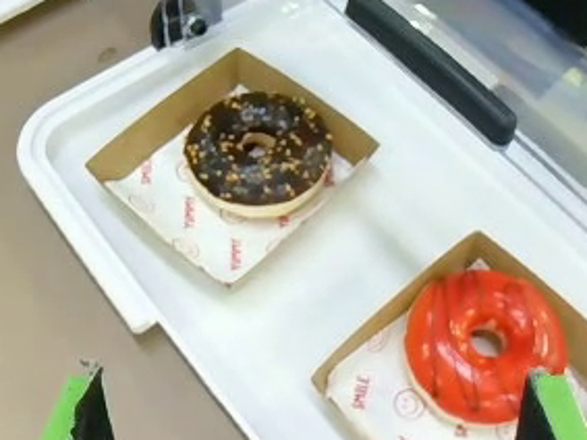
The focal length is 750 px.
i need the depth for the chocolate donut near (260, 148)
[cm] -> 47.9 cm
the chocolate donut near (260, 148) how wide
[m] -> 0.093 m
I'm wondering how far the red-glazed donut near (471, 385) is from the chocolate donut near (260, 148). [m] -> 0.199 m
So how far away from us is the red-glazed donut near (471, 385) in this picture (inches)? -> 15.2 in
